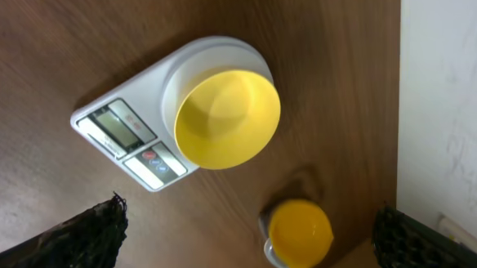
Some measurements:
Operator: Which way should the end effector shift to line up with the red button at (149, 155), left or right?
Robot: left
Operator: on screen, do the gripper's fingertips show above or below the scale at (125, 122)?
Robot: below
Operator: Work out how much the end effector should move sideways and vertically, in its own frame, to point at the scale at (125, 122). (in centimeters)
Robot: left: 14.4 centimeters / down: 5.7 centimeters
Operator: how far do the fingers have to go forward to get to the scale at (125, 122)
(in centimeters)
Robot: approx. 19.6 centimeters
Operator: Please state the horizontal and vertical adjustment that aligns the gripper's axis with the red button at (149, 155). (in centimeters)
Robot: left: 13.1 centimeters / down: 11.0 centimeters
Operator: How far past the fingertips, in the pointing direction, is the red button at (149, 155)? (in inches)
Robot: approx. 8.2 inches
